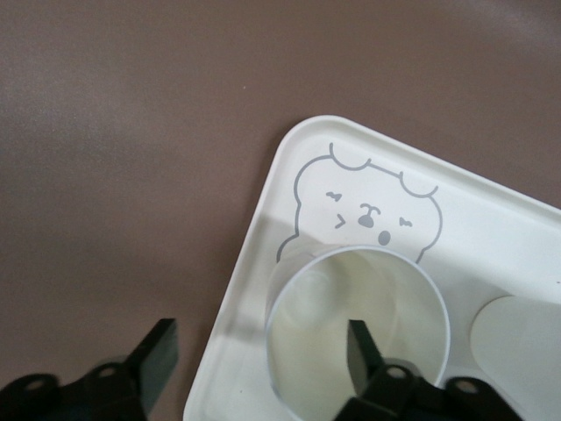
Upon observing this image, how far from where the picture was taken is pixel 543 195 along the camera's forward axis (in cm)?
23.7

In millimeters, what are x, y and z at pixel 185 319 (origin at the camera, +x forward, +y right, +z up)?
(204, -59, -64)

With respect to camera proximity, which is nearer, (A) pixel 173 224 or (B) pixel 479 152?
(A) pixel 173 224

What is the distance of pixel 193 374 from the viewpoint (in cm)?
20.6

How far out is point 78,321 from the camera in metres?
0.20

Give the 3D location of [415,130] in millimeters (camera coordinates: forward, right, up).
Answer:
(222, 87, 55)

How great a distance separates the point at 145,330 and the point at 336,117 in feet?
0.56

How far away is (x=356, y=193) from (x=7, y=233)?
204mm

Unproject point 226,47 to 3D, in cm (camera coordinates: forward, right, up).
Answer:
(20.3, -3.4, 10.0)

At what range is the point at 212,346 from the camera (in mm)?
200

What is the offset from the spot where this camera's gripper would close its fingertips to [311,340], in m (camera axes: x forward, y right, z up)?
(0.042, 0.028, -0.015)

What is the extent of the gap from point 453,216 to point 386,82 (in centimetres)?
9.9

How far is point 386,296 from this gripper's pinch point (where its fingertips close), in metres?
0.07

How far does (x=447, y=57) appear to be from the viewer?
0.731 ft

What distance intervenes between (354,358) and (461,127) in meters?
0.17

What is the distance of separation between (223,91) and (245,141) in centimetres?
3.2

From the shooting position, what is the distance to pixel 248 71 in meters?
0.20

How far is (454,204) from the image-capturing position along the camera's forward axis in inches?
8.83

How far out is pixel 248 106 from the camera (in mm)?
206

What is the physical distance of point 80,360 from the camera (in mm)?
197

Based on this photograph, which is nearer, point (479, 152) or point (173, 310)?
point (173, 310)

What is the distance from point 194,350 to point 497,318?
7.47 inches

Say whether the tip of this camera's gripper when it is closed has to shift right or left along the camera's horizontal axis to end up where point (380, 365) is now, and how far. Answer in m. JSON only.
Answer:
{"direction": "right", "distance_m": 0.044}

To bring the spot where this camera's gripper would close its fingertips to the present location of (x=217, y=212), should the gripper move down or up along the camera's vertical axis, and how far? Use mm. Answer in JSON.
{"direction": "up", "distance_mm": 63}
